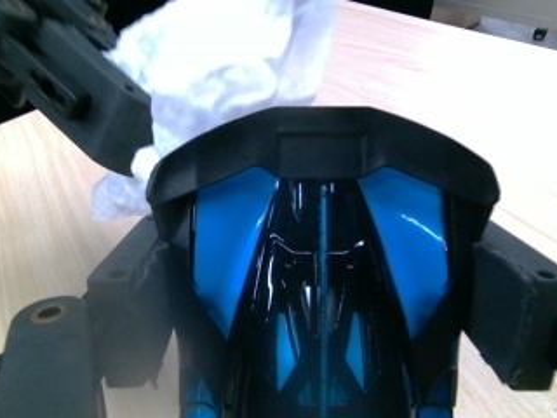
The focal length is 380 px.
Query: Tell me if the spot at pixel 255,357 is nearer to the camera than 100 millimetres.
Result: Yes.
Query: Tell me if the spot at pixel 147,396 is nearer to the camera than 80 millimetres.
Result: No.
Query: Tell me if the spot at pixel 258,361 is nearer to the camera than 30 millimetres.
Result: No.
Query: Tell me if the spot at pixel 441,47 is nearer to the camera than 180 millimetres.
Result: No.
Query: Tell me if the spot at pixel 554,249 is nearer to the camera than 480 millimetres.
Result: Yes.
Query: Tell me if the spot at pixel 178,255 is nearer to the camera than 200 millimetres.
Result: Yes.
